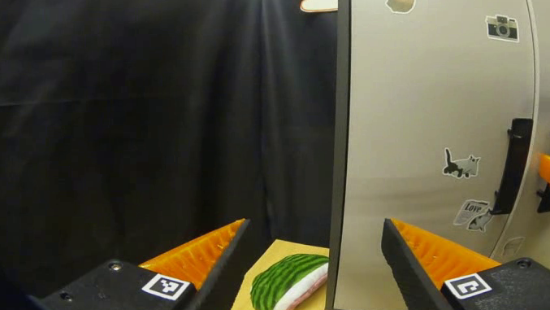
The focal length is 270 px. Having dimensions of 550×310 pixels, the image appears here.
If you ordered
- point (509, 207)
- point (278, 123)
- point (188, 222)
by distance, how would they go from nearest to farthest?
point (509, 207)
point (188, 222)
point (278, 123)

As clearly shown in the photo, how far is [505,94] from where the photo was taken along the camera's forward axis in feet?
0.725

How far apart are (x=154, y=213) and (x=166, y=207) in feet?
0.150

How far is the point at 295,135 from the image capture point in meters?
1.012

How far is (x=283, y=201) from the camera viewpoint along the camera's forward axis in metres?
1.121

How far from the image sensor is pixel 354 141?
31.7 cm

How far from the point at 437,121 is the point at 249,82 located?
775 millimetres

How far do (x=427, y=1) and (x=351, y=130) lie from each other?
218 millimetres

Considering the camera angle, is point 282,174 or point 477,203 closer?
point 477,203

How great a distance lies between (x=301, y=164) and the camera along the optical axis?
103.8 cm

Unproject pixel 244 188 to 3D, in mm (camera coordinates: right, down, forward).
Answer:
(-120, 147, 992)

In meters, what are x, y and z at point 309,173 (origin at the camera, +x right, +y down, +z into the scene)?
(0.138, 0.087, 1.038)

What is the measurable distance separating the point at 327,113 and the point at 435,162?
0.682 m

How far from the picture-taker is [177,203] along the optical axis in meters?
0.688

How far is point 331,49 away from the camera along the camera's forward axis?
860mm

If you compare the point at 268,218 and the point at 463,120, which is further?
the point at 268,218

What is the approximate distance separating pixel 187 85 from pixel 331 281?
0.634m

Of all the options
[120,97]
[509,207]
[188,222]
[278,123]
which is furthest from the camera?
[278,123]

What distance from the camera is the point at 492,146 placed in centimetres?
24.7

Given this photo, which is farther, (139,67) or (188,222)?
(188,222)

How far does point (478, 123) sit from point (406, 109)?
100mm

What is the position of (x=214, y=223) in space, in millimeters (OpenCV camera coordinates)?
(-208, 267, 846)

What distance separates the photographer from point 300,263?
2.168 feet
